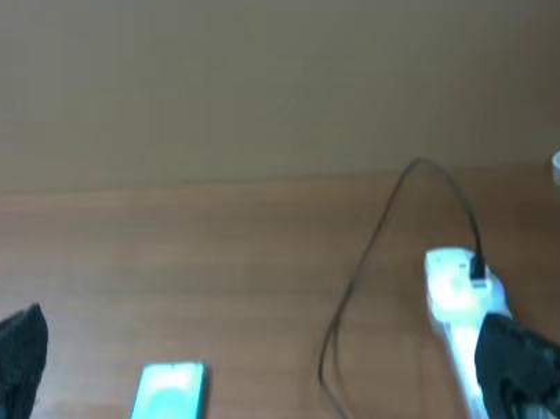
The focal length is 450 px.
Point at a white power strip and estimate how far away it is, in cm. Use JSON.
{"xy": [464, 299], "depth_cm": 42.8}
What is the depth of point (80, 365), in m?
0.494
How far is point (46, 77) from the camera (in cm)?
67.0
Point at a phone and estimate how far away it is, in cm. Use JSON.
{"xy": [173, 382], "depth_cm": 45.7}
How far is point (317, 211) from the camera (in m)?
0.652
